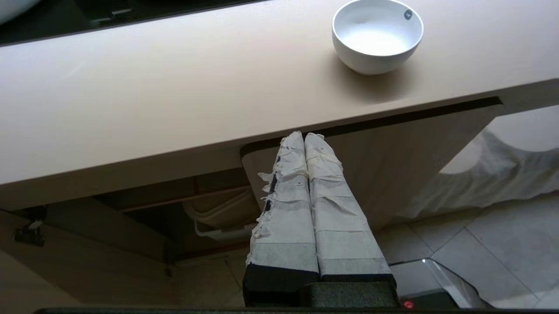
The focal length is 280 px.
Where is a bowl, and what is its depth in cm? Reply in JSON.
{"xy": [377, 25], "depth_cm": 40.0}
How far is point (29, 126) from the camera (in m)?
0.38
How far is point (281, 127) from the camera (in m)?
0.37
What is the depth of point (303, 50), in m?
0.43
